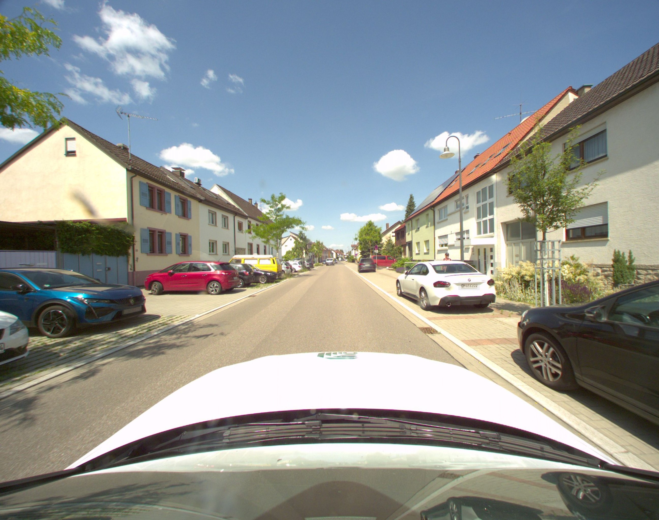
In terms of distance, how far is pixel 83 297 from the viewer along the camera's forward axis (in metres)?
5.43

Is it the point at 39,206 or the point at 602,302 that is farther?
the point at 39,206

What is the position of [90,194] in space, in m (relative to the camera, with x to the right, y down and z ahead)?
(-14.27, -3.69, 14.42)

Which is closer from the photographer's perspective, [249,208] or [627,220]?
[627,220]

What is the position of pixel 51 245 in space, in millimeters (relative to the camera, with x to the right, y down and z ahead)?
(-12448, -575, 10862)

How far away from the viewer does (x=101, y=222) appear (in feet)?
42.1

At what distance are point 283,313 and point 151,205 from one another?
49.8ft

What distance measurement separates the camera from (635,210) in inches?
318

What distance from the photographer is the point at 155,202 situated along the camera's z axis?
16.7 metres

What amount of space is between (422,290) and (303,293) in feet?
19.0

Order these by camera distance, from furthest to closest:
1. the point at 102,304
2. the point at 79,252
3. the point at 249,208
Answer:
the point at 249,208 > the point at 79,252 > the point at 102,304

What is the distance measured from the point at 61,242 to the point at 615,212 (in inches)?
871

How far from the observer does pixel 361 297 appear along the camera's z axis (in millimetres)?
9979

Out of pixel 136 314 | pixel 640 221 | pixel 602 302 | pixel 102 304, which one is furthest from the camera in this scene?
pixel 640 221

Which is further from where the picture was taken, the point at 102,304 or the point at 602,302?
the point at 102,304

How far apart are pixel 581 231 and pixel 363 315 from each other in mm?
10254

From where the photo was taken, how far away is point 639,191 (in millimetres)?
7957

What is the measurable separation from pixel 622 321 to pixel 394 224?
6652 centimetres

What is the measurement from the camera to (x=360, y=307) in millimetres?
7848

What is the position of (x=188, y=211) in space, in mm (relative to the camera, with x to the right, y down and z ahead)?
(-11976, -3797, 20207)

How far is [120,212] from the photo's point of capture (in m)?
14.3

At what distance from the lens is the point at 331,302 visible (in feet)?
29.1

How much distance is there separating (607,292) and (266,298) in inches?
392
